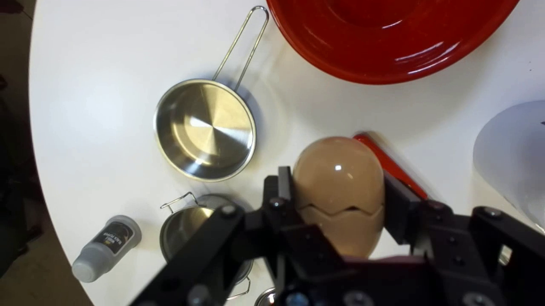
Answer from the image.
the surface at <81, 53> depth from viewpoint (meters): 0.32
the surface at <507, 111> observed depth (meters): 0.26
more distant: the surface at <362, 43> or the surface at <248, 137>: surface at <248, 137>
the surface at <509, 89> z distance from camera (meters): 0.26
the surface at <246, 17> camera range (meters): 0.28
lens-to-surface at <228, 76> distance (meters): 0.30
